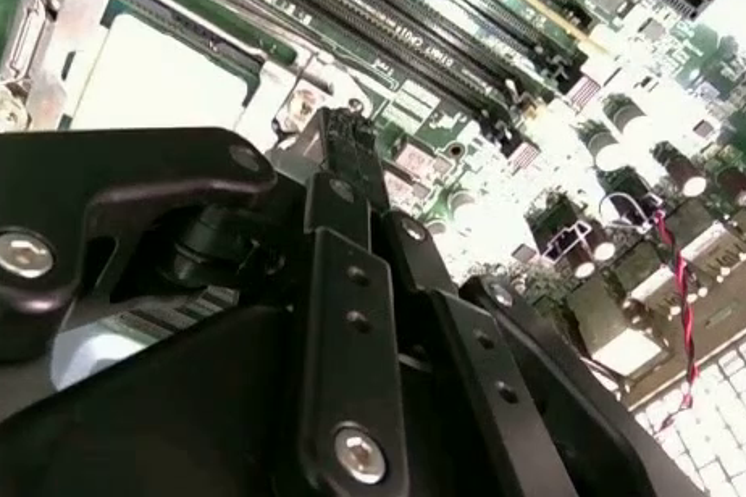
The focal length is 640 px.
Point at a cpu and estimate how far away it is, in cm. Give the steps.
Position in the image: (163, 78)
Endpoints: (95, 68), (234, 120)
Apparent size = √((234 − 95)² + (120 − 68)²) = 148 px
True size ≈ 3.9 cm
Depth = focal length × true size ÷ apparent size = 640 × 3.9 ÷ 148 = 16.9 cm
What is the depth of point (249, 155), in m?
0.120
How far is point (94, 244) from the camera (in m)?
0.097
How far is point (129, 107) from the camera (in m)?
0.177
